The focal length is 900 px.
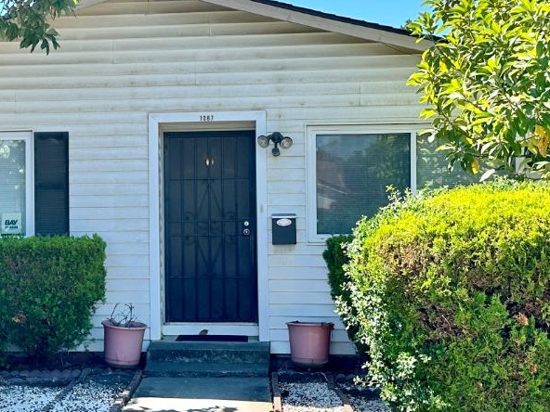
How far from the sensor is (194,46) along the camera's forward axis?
350 inches

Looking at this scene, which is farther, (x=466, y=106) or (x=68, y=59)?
(x=68, y=59)

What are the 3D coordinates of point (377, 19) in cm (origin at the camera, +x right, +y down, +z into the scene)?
(97, -182, 898)

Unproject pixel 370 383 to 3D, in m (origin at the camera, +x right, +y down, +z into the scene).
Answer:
(0.58, 1.12, 5.77)

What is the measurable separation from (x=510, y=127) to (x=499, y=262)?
1939 mm

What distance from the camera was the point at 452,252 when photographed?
4744mm

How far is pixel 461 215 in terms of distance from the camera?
492cm

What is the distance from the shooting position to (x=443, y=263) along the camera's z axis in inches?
187

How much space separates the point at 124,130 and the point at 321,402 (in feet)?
11.1

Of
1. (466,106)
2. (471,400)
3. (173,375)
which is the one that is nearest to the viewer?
(471,400)

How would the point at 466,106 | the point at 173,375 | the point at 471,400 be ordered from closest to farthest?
the point at 471,400, the point at 466,106, the point at 173,375

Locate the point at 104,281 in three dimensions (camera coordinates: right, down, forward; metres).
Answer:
(-1.65, 0.73, 8.53)

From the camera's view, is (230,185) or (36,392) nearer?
(36,392)

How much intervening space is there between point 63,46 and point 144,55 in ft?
2.74

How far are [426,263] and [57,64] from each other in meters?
5.31

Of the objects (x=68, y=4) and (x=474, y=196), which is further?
(x=68, y=4)

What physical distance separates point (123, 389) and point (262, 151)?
2728 mm

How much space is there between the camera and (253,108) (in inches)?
349

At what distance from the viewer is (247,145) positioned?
9.15 metres

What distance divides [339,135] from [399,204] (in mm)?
2986

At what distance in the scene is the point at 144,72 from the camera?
8856 mm

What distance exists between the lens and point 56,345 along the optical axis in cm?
811

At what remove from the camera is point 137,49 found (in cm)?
887
